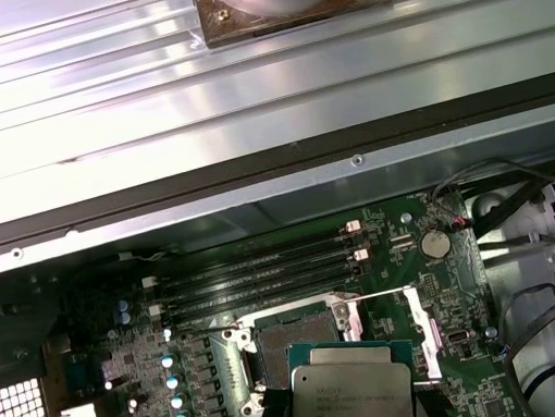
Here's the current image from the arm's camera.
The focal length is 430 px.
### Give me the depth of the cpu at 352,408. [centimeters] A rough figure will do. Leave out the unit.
15

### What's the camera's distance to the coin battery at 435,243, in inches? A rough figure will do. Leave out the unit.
12

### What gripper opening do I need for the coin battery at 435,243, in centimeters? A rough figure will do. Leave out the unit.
2

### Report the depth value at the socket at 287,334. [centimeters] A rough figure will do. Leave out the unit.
31

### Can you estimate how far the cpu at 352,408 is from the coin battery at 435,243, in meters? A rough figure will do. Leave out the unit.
0.18

